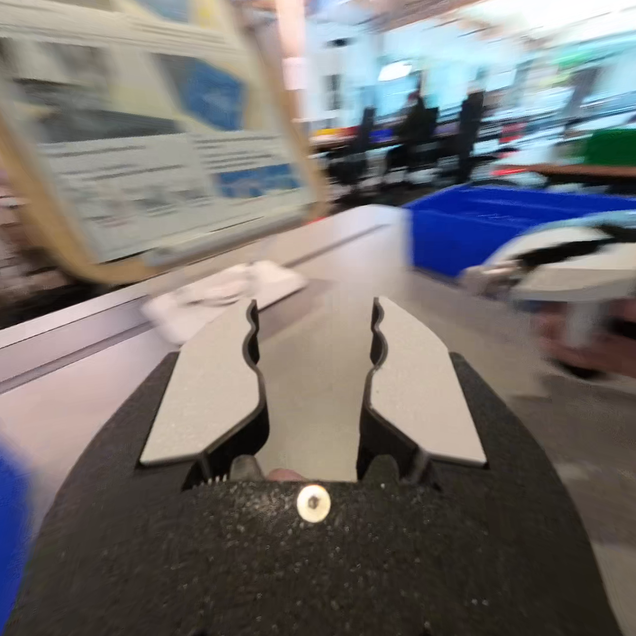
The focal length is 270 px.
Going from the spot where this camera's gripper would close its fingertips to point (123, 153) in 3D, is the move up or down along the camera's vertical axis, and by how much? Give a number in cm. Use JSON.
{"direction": "up", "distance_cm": 15.3}

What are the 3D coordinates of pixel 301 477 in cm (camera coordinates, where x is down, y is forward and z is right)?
(12.2, 20.4, -1.2)

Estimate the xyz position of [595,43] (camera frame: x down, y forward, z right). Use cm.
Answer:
(-435.1, 423.5, 440.9)

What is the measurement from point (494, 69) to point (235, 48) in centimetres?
705.9

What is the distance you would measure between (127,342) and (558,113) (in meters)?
3.015

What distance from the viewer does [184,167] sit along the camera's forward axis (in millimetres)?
295

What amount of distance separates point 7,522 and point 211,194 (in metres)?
0.319

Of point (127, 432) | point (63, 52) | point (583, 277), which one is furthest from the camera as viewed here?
point (63, 52)

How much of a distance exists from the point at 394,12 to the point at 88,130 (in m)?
7.277

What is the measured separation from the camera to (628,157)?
44.07 inches

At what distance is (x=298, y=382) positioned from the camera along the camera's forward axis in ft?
0.947

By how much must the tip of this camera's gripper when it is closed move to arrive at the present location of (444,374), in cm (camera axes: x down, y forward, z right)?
(2.7, -6.2, 4.0)

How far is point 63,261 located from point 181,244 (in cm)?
9.6

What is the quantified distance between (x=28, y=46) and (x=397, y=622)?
426 mm

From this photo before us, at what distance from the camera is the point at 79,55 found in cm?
25.0

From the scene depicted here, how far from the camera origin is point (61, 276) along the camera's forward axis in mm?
1595

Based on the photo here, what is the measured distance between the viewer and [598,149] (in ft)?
3.825

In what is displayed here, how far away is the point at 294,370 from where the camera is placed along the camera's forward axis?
304mm

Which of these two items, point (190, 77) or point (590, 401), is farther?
point (190, 77)

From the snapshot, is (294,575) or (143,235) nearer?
(294,575)

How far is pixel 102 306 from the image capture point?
1.481ft

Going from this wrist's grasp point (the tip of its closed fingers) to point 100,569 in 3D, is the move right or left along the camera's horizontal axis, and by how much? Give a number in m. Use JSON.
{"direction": "left", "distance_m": 0.033}

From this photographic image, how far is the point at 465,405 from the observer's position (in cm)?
7.2

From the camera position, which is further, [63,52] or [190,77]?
[190,77]

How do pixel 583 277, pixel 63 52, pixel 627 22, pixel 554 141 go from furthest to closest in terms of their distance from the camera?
pixel 627 22 → pixel 554 141 → pixel 63 52 → pixel 583 277

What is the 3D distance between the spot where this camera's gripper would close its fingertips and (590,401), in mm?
284

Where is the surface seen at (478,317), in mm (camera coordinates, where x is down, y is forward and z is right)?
(-1, 356, 214)
